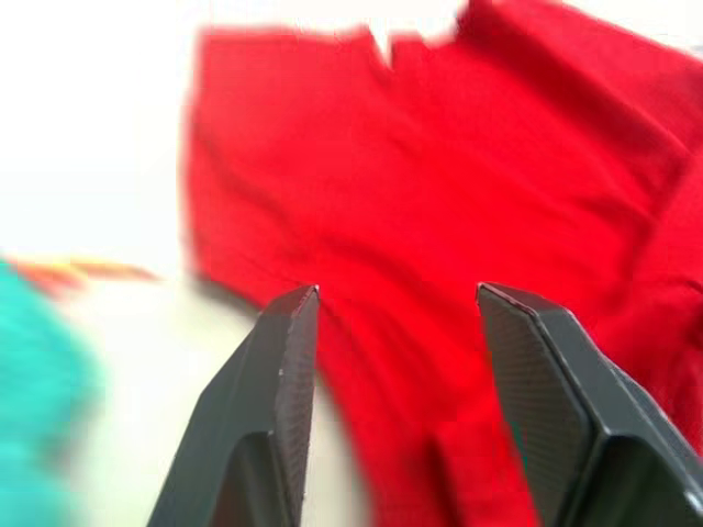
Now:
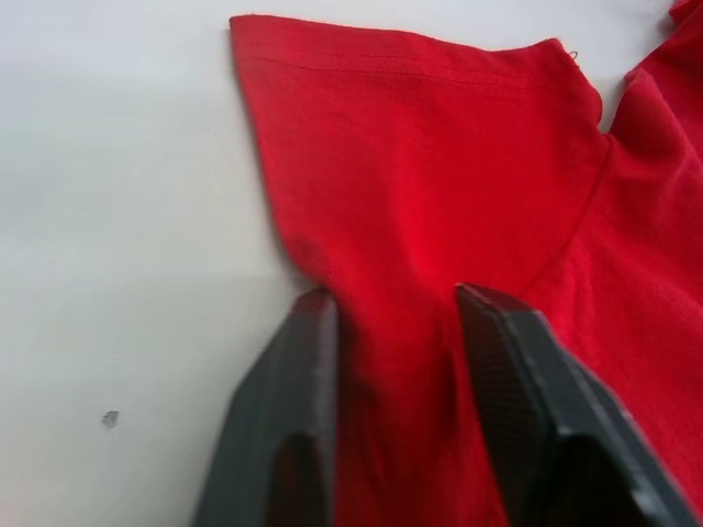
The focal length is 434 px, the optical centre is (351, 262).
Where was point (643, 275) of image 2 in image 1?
[476, 204]
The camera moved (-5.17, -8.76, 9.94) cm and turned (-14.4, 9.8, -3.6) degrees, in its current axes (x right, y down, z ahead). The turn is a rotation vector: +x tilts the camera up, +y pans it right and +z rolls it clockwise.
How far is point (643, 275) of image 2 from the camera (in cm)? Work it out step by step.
Same point in image 1: (476, 204)
Lens distortion: small
Corrected for the turn = (476, 204) rotated by (14.4, -9.8, 3.6) degrees = (411, 97)
Shift in x = 411 − 643 = -232 px
Pixels from centre = 411 − 351 = 60 px
Depth = (focal length × move right − pixels from centre × move ahead) / shift = (434 × (-5.17) − 60 × 9.94) / (-232) = (-2243.78 − 596.4) / (-232) = -2840.18 / (-232) = 12.2 cm
